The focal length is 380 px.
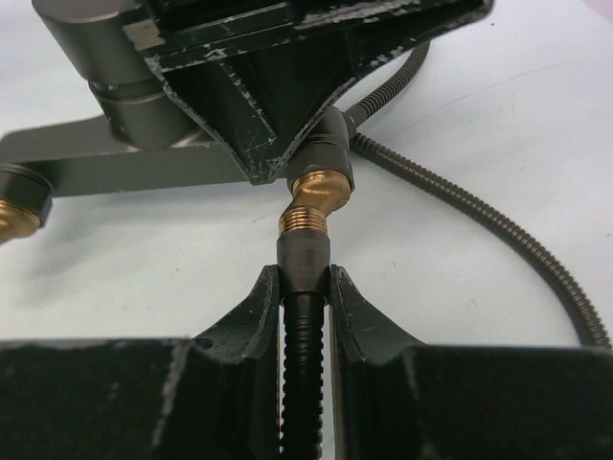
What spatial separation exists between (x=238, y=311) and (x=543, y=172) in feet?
0.938

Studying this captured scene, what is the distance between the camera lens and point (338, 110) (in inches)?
7.20

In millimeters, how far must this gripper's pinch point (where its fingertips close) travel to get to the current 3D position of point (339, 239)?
94

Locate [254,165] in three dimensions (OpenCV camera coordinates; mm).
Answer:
(-25, -30, 166)

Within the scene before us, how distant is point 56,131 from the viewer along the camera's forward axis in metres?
0.175

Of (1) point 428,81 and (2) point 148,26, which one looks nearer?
(2) point 148,26

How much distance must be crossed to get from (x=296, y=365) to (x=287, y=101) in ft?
0.301

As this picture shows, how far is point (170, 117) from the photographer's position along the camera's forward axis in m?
0.157

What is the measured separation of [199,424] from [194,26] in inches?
3.88

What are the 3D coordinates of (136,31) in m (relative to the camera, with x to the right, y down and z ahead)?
(-0.047, -0.054, 0.099)

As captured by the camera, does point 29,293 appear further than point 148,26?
Yes

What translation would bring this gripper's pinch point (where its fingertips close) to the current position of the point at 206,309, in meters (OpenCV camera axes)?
(-0.057, 0.026, 0.058)

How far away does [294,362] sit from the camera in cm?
11.9

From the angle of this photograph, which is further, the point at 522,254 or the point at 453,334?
the point at 522,254

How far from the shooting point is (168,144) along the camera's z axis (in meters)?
0.167

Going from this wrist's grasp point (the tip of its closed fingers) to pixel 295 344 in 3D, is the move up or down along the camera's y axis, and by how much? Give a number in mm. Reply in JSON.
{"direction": "down", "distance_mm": 20}

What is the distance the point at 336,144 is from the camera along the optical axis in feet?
0.543

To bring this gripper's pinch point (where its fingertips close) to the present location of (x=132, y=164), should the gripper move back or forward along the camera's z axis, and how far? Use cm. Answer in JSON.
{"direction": "forward", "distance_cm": 2.4}

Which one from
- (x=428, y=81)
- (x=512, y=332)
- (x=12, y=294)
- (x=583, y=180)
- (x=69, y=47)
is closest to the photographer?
(x=69, y=47)

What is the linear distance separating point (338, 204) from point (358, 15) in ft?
0.251

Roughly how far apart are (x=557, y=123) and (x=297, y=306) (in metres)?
0.315

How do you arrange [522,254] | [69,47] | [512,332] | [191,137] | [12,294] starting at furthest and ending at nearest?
[522,254] → [512,332] → [12,294] → [191,137] → [69,47]

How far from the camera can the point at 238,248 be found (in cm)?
22.8

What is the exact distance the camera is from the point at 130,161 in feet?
0.564

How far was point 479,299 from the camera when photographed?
231 mm

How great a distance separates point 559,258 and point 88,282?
11.71 inches

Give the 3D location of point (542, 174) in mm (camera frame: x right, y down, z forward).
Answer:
(180, -45, 289)
